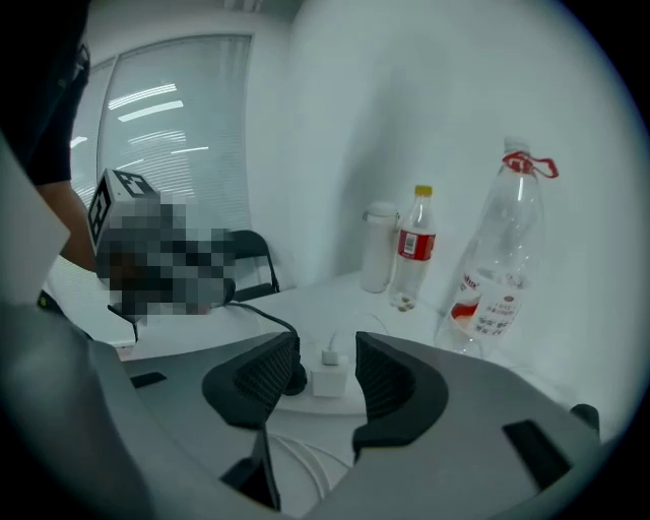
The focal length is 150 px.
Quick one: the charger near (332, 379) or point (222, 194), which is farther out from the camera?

Point (222, 194).

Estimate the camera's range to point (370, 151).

33.8 centimeters.

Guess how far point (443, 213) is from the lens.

23.3 centimeters.

